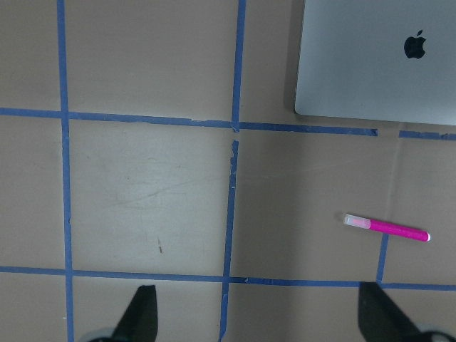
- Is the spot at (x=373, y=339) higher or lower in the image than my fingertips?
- lower
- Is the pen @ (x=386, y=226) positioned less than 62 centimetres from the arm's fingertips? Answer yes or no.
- yes
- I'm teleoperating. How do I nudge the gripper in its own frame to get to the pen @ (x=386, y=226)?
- right by 21.5 centimetres, down by 5.9 centimetres, forward by 32.3 centimetres
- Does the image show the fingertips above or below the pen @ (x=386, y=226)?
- below
